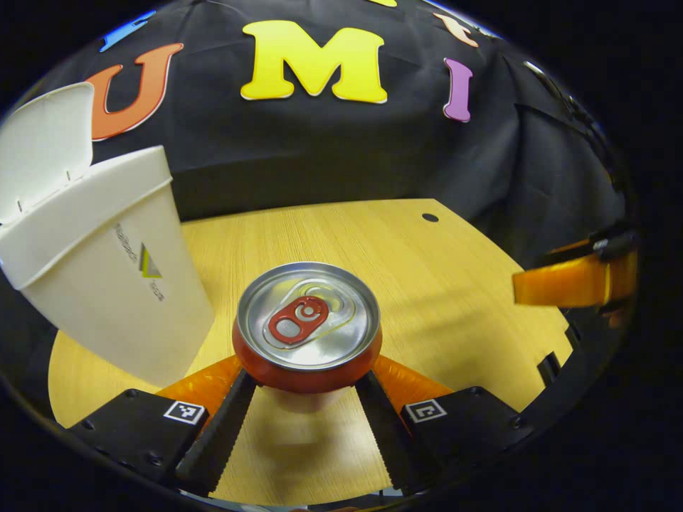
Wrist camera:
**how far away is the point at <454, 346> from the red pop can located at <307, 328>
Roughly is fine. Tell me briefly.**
It comes to 31 centimeters.

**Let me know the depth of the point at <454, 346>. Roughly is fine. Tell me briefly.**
Close to 30 centimeters.

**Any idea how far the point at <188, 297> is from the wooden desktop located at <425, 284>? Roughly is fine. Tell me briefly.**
Straight line: 39 centimeters.

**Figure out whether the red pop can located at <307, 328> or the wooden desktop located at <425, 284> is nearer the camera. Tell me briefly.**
The red pop can is closer to the camera.

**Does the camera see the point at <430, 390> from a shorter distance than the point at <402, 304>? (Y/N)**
Y

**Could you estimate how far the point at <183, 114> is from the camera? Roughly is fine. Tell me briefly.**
Maybe 29 centimeters.

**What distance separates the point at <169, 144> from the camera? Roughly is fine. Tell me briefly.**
That's 32 centimeters.

